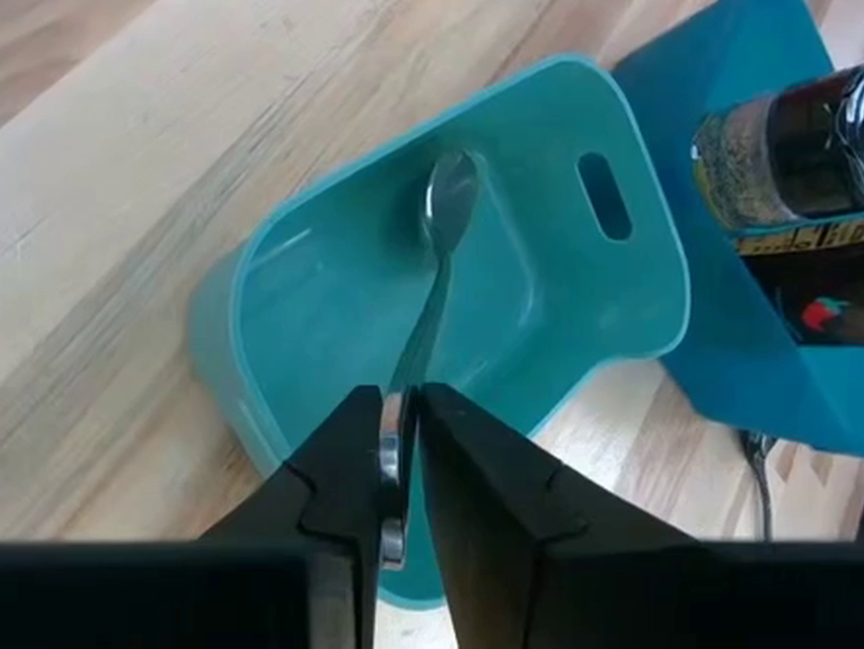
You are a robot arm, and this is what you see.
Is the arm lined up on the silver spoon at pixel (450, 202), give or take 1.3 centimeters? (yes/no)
no
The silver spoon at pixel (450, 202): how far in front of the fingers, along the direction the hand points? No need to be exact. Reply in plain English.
I'd say 12 centimeters.
